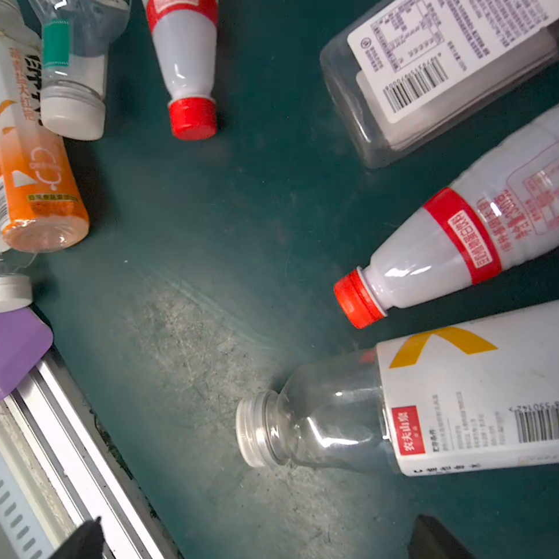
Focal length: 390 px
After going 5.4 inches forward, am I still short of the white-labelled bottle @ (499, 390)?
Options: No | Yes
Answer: No
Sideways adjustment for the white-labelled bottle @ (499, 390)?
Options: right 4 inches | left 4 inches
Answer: right 4 inches
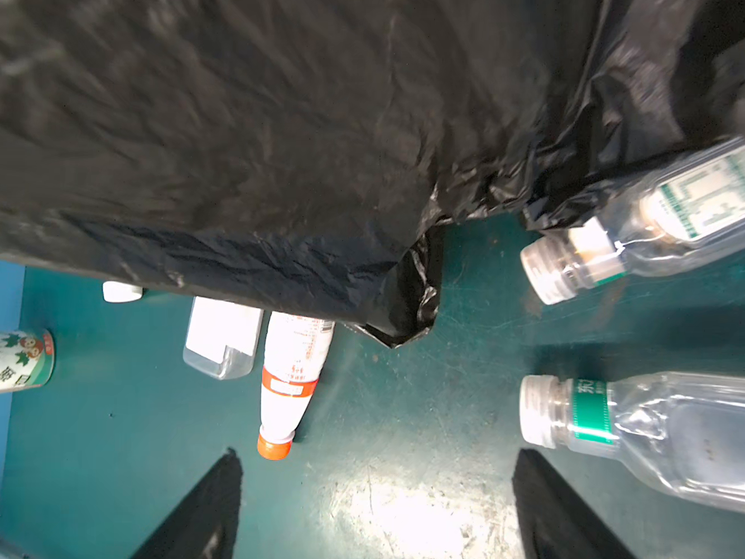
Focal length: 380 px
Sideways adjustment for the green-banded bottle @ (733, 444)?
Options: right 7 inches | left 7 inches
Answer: right 7 inches
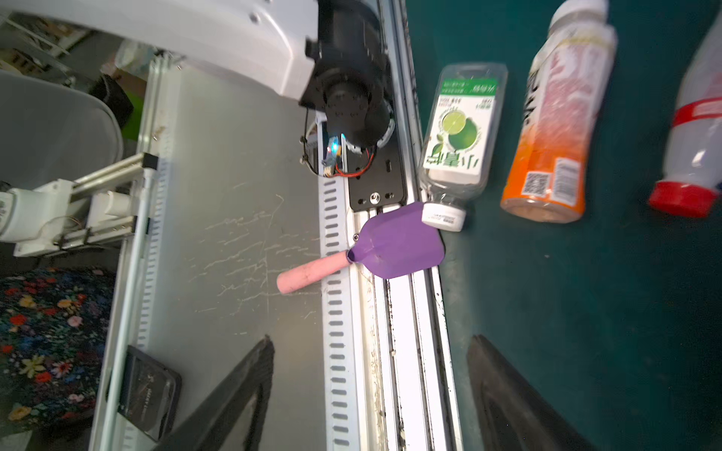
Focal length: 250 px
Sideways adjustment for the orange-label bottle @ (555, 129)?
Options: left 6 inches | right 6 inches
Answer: right 6 inches
